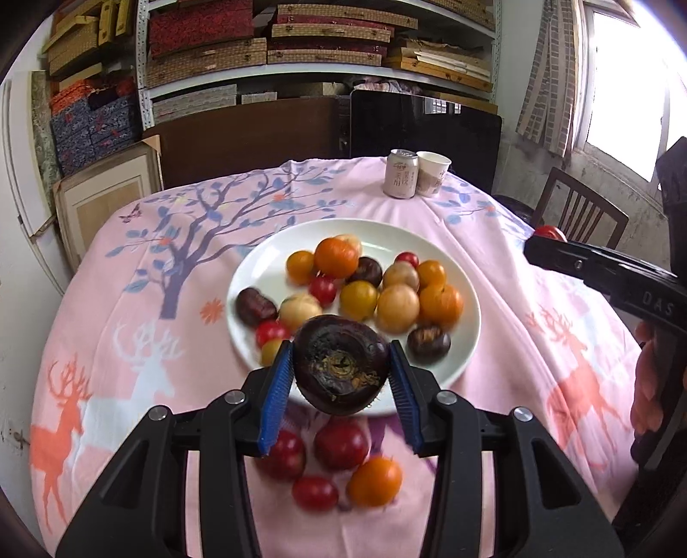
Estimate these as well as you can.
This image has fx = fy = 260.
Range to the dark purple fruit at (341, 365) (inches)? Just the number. 4.1
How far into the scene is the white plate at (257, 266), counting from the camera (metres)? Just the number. 0.284
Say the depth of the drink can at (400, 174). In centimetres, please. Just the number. 46.3
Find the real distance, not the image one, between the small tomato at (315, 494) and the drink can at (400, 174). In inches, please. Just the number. 19.5
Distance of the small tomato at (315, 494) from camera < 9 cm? nope
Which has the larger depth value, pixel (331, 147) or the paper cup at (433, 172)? pixel (331, 147)
